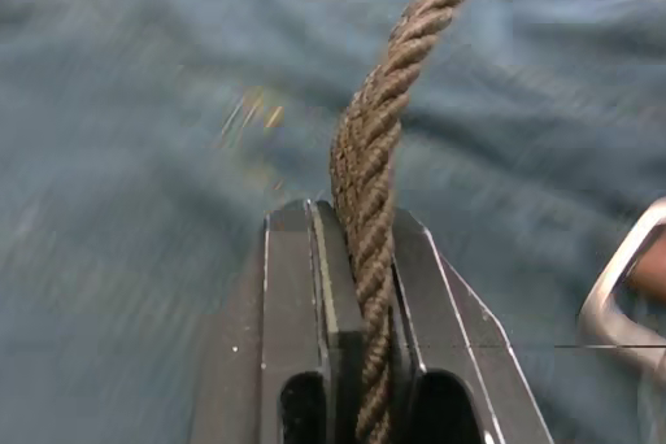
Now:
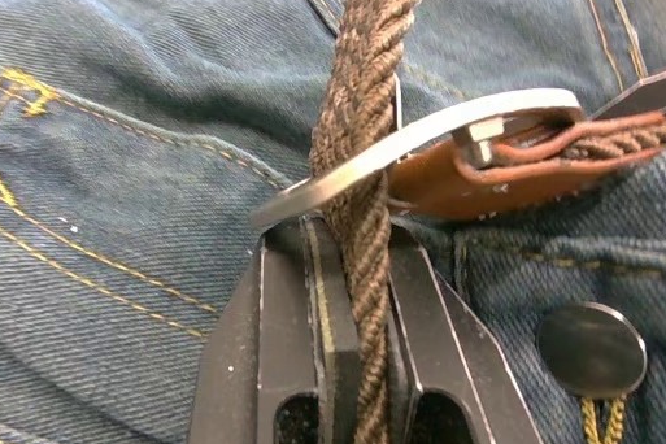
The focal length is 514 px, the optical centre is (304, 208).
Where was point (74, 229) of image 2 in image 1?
hidden
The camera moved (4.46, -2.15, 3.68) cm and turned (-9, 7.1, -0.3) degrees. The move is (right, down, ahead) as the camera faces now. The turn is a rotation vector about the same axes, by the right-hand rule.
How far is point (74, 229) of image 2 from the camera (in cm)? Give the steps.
In image 1: hidden, so can't triangulate
Depth: about 10.7 cm
